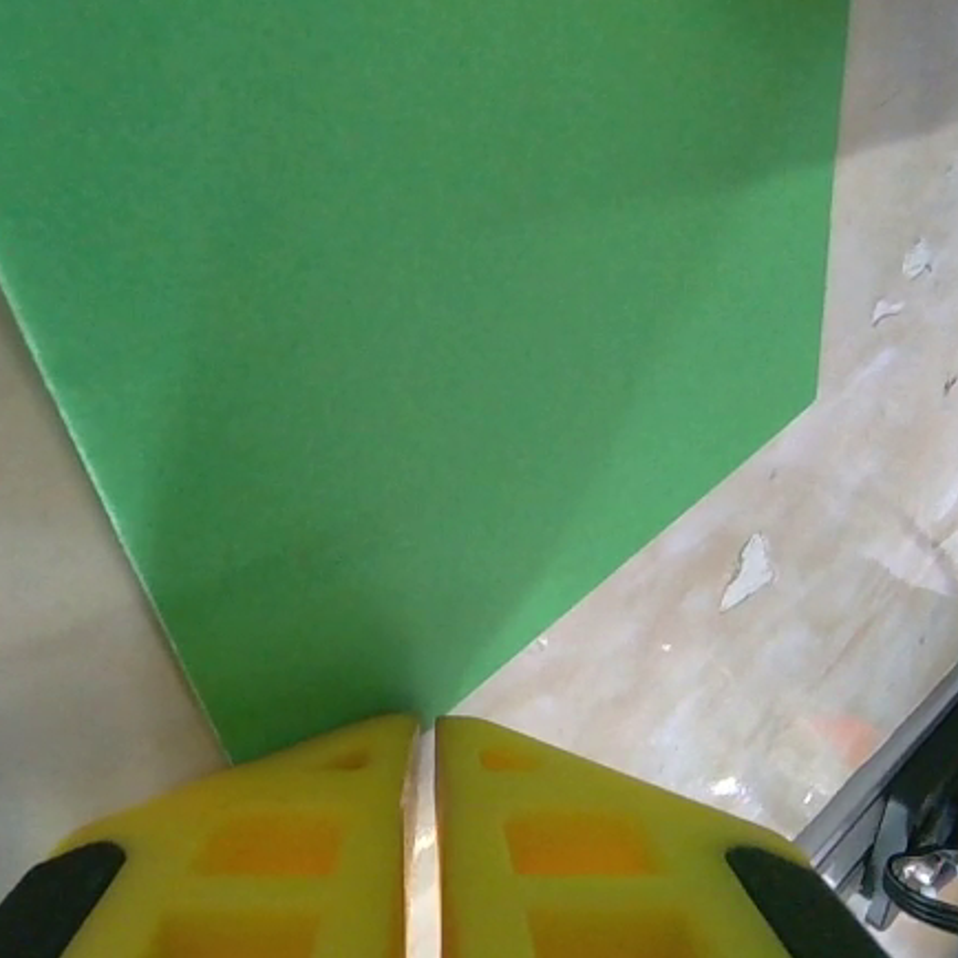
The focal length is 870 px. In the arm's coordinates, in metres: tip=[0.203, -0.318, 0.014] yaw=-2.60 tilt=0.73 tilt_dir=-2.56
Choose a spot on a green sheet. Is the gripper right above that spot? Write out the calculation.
Green sheet: at (402, 224)
Spot straight below the gripper: (414, 750)
Gap right in the picture ≈ -0.002 m
Gap up in the picture ≈ 0.057 m
Picture right, in the arm's axes = (cos(yaw), sin(yaw)) = (cos(-2.60), sin(-2.60)) = (-0.857, -0.516)
Picture up, in the arm's axes = (-sin(yaw), cos(yaw)) = (0.516, -0.857)
Move = gap right × picture right + gap up × picture up = -0.002 × (-0.857, -0.516) + 0.057 × (0.516, -0.857) = (0.031, -0.048) m
New position = tip + move = (0.203, -0.318) + (0.031, -0.048) = (0.234, -0.366) m
Length of the move = √(0.031² + (-0.048)²) = 0.057 m
Lined up (within 0.02 m)? 0.057 ≥ 0.02, so no
